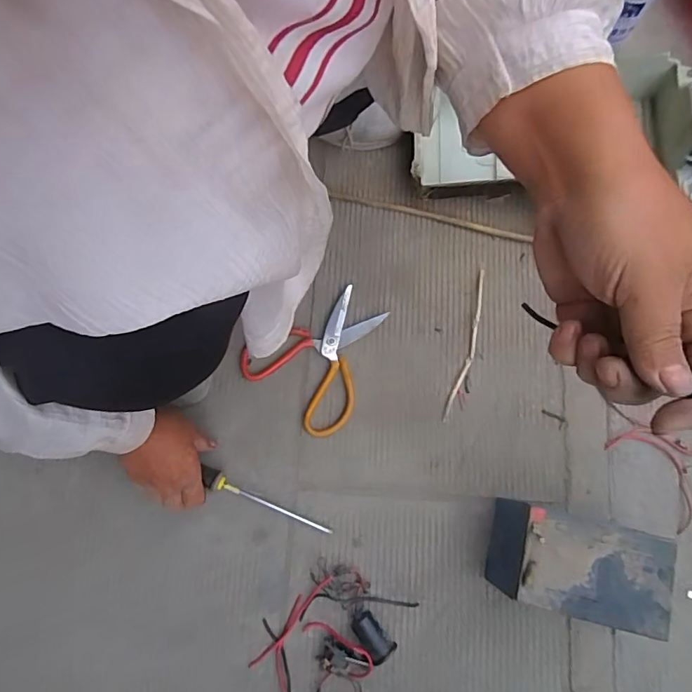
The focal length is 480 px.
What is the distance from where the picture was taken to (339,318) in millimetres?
635

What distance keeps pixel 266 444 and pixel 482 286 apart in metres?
0.358

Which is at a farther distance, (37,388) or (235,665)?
(235,665)

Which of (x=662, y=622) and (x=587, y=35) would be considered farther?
(x=662, y=622)

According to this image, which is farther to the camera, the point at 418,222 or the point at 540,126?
the point at 418,222

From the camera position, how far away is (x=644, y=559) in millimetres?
500

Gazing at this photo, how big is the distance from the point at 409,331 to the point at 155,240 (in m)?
0.487

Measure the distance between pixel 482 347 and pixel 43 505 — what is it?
578mm

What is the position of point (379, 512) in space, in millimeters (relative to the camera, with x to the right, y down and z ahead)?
(41, 208, 593)

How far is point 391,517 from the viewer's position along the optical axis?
59.2 cm

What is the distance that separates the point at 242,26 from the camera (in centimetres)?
17.1

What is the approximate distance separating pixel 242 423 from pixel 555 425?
40.0cm

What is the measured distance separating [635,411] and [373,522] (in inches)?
13.88

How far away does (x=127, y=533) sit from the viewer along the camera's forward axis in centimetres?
56.1

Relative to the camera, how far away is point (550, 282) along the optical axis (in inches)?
10.88

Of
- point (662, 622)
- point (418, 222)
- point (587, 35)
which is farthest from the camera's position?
point (418, 222)

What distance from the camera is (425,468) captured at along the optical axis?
607 millimetres

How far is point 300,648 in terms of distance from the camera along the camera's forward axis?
1.791 feet

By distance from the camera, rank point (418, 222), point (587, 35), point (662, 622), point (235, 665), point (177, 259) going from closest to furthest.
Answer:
point (177, 259) → point (587, 35) → point (662, 622) → point (235, 665) → point (418, 222)

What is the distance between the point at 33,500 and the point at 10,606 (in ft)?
0.398

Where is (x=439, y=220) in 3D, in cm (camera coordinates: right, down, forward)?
(13.0, -17.5, 68.8)

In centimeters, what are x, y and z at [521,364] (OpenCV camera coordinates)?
(22.8, 2.6, 64.2)

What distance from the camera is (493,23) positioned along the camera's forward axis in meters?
0.266
